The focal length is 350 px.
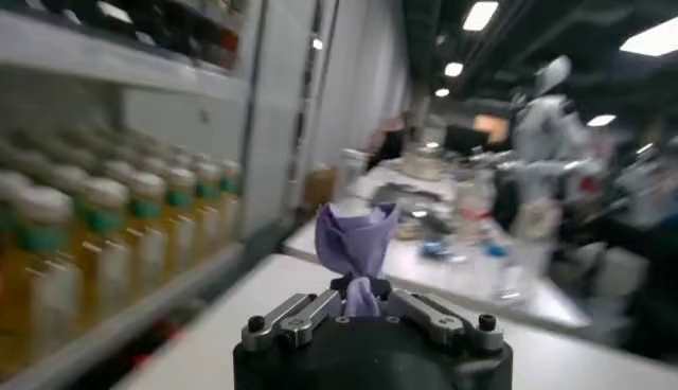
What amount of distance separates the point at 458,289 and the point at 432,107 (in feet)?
22.889

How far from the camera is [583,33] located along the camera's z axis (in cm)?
561.9

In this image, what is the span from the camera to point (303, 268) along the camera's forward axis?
24.97 inches

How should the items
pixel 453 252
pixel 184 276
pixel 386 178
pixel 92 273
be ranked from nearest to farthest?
1. pixel 92 273
2. pixel 184 276
3. pixel 453 252
4. pixel 386 178

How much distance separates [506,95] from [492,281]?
680.4cm

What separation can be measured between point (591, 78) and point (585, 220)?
14.090 ft

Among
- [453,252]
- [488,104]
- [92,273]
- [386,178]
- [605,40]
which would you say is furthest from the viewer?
[488,104]

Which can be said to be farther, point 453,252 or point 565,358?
point 453,252

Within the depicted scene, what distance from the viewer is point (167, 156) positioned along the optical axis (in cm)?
65.6

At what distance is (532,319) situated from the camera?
2.112ft

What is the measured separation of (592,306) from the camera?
8.990 ft

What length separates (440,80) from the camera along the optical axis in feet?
23.099

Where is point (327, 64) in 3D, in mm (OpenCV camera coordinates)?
(-111, -1314, 3362)

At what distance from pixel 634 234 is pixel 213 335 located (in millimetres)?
2847

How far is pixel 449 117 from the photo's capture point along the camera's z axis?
701.2cm

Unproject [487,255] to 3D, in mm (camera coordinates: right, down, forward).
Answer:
(398, 148, 934)

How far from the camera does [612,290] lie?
2.991 meters

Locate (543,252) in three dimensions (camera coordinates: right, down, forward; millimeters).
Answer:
(393, 100, 667)

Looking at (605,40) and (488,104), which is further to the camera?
(488,104)

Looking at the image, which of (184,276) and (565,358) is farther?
(184,276)

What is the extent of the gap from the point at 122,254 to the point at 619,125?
7796mm

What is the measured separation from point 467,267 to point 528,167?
138.5 cm

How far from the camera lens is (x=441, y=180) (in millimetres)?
2303
